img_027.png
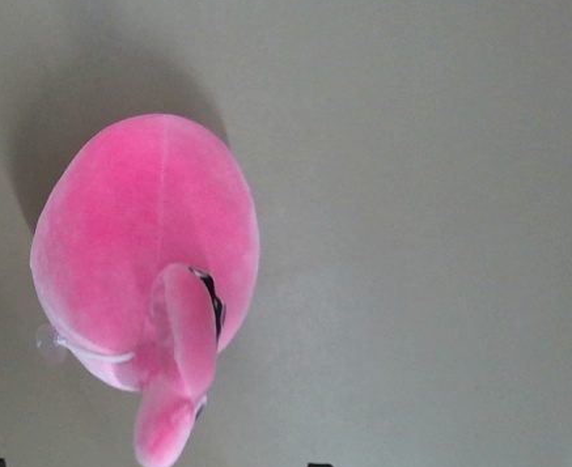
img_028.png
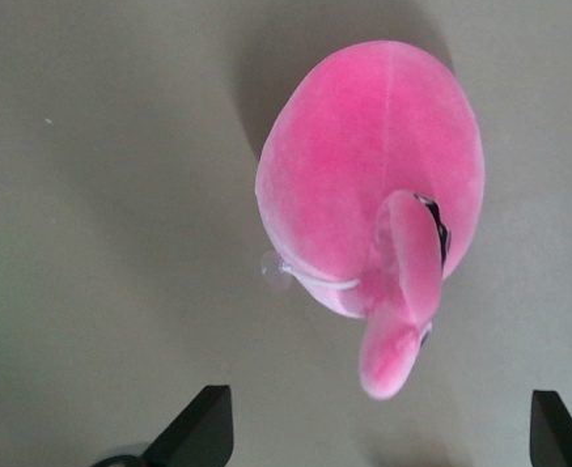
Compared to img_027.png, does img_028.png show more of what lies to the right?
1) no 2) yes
1
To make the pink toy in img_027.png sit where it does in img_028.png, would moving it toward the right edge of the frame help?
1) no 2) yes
2
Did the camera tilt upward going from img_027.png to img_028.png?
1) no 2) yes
1
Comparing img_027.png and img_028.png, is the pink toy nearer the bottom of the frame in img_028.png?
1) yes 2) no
2
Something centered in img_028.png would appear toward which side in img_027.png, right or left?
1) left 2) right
1
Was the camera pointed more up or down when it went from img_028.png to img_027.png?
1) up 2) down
1
